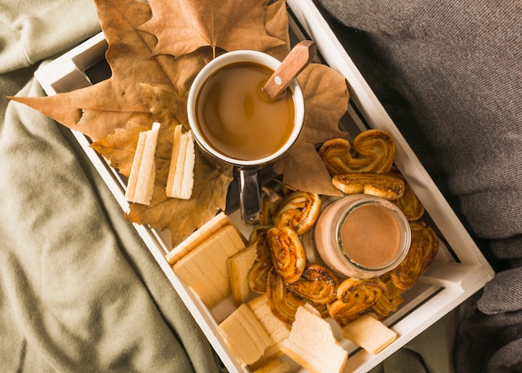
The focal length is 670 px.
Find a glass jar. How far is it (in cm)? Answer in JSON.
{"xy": [362, 236], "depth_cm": 51.3}
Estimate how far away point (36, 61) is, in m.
0.622
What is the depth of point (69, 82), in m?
0.530
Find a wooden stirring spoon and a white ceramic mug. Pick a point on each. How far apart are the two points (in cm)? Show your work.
Wooden stirring spoon: at (290, 68), depth ≈ 44.8 cm
White ceramic mug: at (253, 163), depth ≈ 46.6 cm
Gap across the image ≈ 6.8 cm
Depth gap = 46.6 - 44.8 = 1.8 cm
Straight-line distance = √(gap across the image² + depth gap²) = √(6.8² + 1.8²) = 7.0 cm
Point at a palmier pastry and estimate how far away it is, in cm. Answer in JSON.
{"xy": [360, 154], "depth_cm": 53.9}
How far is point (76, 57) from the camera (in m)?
0.522
